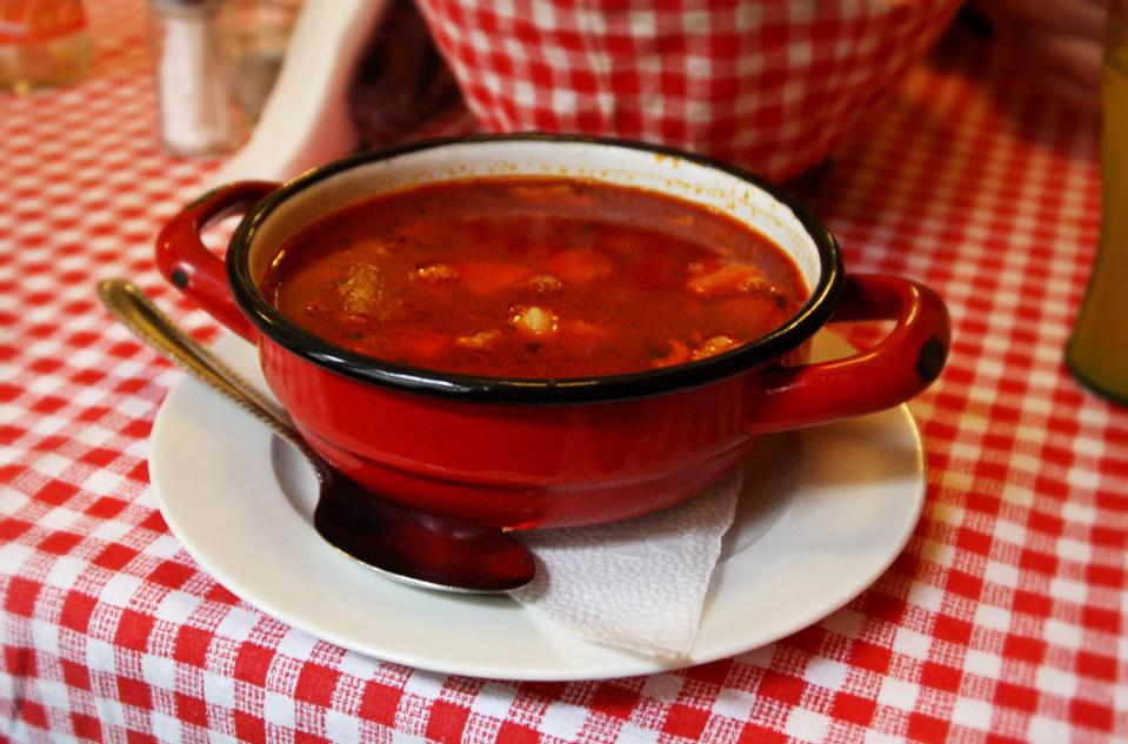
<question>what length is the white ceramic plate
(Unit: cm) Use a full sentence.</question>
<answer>Along its longest axis, the white ceramic plate measures 18.6cm.</answer>
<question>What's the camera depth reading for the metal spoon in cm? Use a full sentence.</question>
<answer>From the lens, the metal spoon is about 46.3cm away.</answer>
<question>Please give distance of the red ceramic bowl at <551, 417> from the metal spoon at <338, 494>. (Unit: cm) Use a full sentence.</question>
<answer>The distance separating the red ceramic bowl at <551, 417> and the metal spoon at <338, 494> is roughly 7.7cm.</answer>
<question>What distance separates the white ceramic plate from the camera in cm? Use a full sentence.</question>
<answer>From the viewpoint of this photo, the white ceramic plate is 42.3cm away.</answer>
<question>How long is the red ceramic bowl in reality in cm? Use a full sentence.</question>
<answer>The physical length of the red ceramic bowl comes to roughly 19.4cm.</answer>
